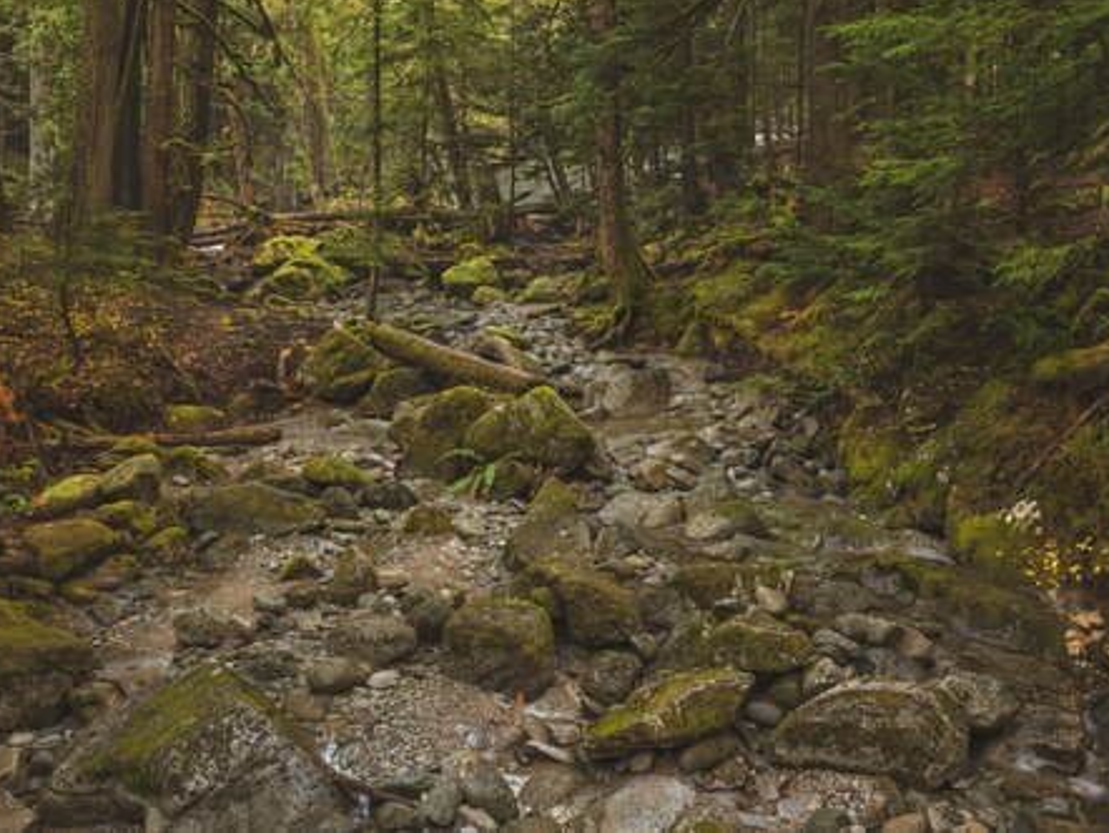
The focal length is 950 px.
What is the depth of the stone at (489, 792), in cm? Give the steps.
Opposite edges: (493, 766), (493, 818)
Physical size ≈ 25.3 cm
Apparent size = 818 − 766 = 52 px
Depth = focal length × physical size ÷ apparent size = 950 × 25.3 ÷ 52 = 462.2 cm
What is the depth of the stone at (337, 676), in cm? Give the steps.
Opposite edges: (304, 675), (369, 675)
Physical size ≈ 39.0 cm
Apparent size = 369 − 304 = 65 px
Depth = focal length × physical size ÷ apparent size = 950 × 39.0 ÷ 65 = 570.0 cm
